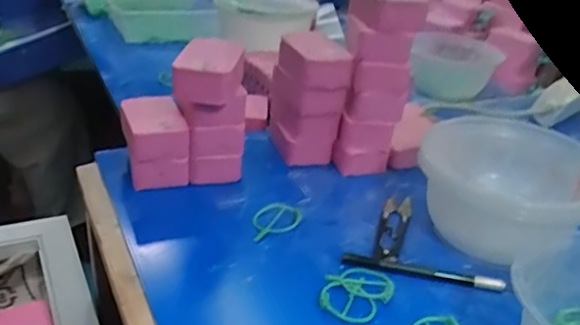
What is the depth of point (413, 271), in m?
0.40
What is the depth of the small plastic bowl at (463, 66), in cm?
76.3
